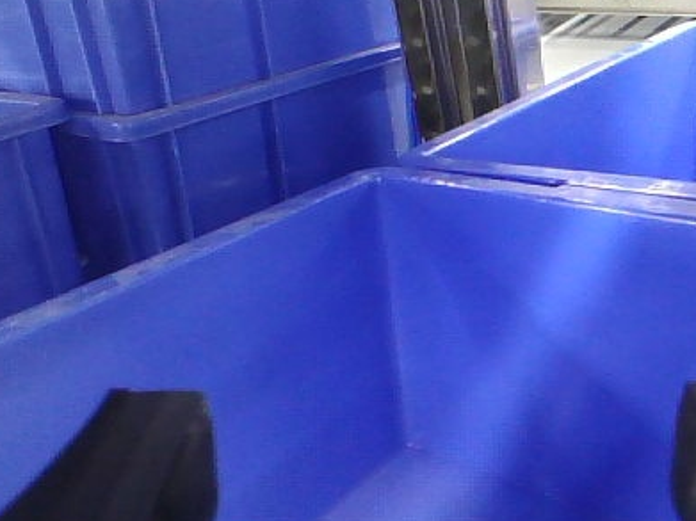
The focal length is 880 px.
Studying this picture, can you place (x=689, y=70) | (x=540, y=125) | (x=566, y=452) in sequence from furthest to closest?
(x=689, y=70) → (x=540, y=125) → (x=566, y=452)

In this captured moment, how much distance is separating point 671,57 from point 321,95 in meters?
0.312

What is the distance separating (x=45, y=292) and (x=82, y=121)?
12.8 cm

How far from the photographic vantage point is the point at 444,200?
0.445 m

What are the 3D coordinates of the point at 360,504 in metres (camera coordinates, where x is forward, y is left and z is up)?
(0.496, -0.008, -0.133)

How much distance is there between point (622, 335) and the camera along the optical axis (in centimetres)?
40.5

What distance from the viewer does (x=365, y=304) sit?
0.480m

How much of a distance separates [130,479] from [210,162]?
0.589 m

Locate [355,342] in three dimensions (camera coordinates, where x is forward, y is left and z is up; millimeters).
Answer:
(481, -4, -44)

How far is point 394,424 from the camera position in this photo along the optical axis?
523 mm

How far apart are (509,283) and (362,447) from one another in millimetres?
135

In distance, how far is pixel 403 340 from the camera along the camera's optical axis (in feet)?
1.646

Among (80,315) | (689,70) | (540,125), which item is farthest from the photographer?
(689,70)

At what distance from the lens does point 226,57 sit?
0.663m

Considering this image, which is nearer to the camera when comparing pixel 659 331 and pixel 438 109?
pixel 659 331

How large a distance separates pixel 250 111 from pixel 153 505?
0.614 meters

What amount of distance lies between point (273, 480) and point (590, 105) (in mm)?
373

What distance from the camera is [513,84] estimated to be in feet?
2.559

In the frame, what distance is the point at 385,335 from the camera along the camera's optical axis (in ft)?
1.634

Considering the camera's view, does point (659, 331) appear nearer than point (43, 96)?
Yes

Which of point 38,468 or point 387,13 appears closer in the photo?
point 38,468

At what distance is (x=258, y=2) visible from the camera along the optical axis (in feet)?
2.214

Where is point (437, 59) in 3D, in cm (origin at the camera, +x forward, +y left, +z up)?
(78.9, -8.0, 18.3)
